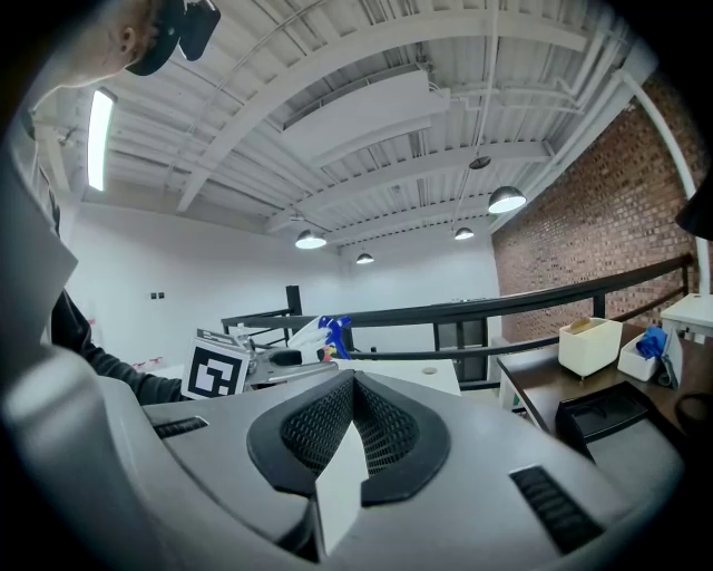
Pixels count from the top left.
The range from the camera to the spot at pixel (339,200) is 287.1 centimetres.
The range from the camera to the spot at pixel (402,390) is 8.3 centimetres.
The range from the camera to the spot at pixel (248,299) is 302.6 centimetres.
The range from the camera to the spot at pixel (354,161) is 230.1 centimetres.
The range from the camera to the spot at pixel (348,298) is 611.4 centimetres.
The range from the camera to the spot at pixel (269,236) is 357.1 centimetres.
